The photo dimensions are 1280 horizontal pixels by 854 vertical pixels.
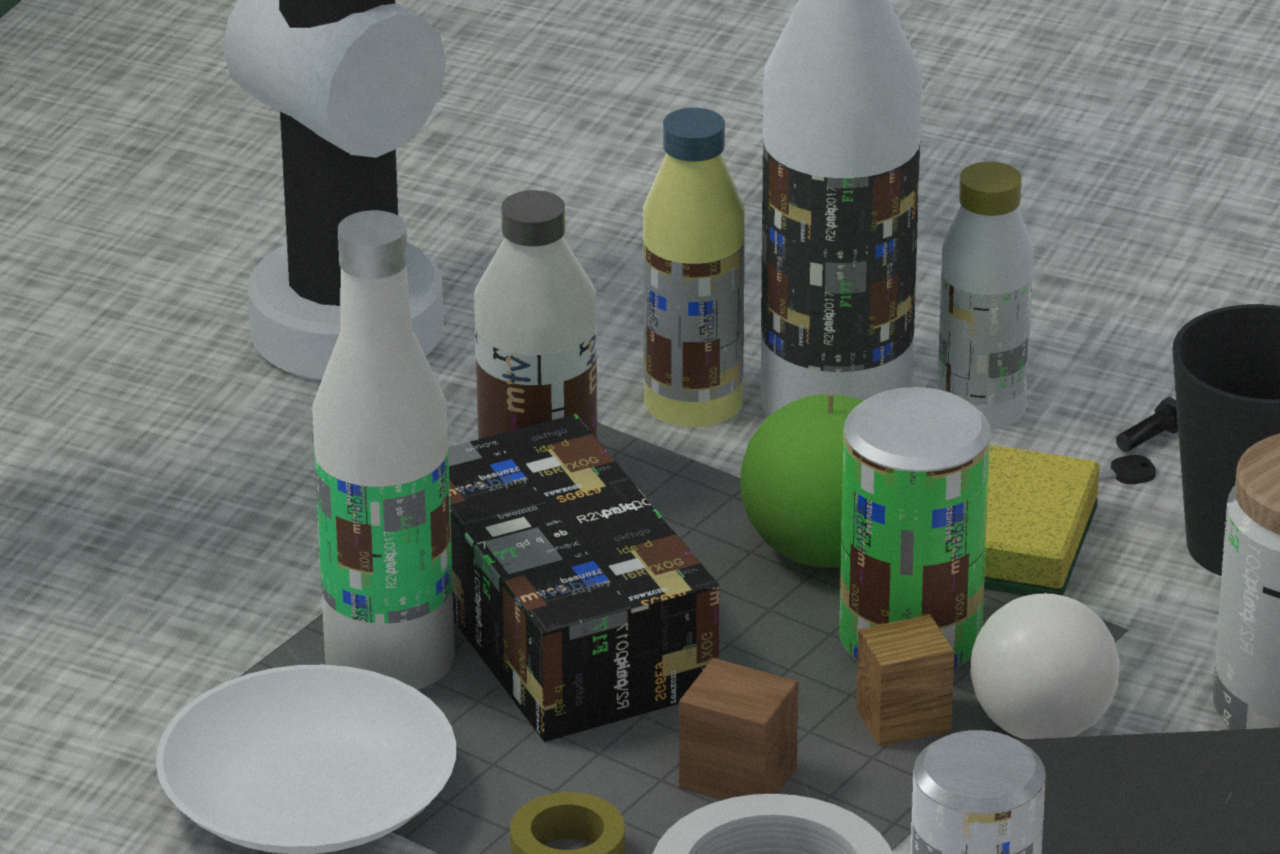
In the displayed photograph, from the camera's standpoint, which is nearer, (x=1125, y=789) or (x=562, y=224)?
(x=1125, y=789)

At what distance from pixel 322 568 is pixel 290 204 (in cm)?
27.9

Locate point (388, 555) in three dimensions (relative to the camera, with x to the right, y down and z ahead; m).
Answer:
(-0.113, 0.058, 2.156)

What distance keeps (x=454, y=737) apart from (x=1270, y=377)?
0.444m

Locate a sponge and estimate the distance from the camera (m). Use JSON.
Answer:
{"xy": [1036, 519], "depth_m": 2.267}

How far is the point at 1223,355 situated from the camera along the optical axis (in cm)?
227.7

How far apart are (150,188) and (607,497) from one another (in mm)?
467

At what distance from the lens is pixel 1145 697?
2195 millimetres

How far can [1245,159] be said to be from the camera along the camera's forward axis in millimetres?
2603

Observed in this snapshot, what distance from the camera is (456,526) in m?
2.207

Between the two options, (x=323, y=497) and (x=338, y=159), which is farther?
(x=338, y=159)

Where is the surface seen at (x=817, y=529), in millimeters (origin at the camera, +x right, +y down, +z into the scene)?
(83, 48, 2239)

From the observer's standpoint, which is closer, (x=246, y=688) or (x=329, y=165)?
(x=246, y=688)

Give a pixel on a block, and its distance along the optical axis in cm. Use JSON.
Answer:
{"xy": [737, 732], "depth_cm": 210.6}

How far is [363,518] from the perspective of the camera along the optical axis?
84.48 inches

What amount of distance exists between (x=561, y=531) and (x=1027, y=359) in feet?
0.985

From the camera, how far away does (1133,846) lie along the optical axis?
203.9 centimetres

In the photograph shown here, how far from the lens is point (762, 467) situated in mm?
2248

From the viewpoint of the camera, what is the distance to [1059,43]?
271.3 cm
